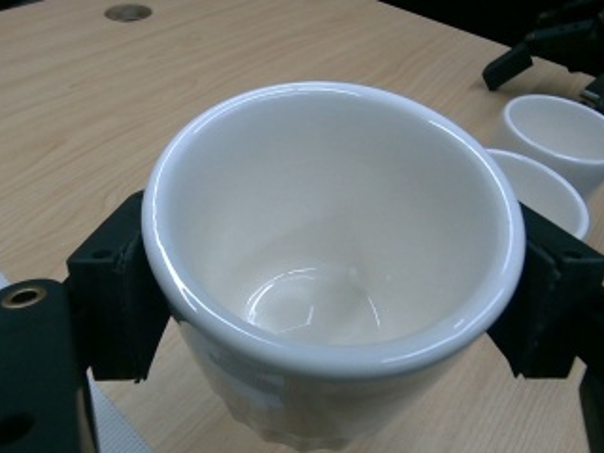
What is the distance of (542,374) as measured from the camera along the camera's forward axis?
0.082 meters

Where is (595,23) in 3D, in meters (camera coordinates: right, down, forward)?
(0.227, -0.157, 0.321)

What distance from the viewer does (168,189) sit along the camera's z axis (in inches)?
3.23

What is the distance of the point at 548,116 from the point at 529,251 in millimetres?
197

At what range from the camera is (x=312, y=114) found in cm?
10.2

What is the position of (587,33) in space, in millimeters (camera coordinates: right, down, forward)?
(224, -151, 324)

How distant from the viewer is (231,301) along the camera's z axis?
11.7 cm

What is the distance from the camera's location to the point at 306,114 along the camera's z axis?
10.2cm

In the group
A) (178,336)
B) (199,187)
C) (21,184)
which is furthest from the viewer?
(21,184)

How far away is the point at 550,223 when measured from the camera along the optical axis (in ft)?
0.285

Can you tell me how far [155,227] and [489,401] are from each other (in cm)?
17.9

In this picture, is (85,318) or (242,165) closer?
(85,318)

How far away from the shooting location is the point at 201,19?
0.437 metres

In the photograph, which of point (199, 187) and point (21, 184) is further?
point (21, 184)

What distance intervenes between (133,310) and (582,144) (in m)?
0.251

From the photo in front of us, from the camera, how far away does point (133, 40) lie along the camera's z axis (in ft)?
1.292

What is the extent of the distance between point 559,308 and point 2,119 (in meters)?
0.360

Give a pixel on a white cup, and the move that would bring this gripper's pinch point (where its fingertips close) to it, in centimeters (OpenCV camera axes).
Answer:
(329, 255), offset (0.7, 1.4, 2.1)
